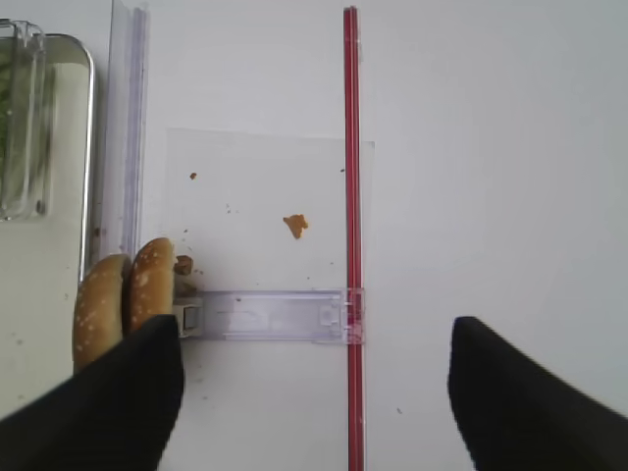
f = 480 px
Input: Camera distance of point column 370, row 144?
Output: 14.0 in
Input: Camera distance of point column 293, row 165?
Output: 14.0 in
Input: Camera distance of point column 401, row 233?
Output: 13.6 in
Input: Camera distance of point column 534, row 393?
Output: 3.2 in
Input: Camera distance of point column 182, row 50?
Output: 14.6 in
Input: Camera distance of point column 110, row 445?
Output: 3.3 in
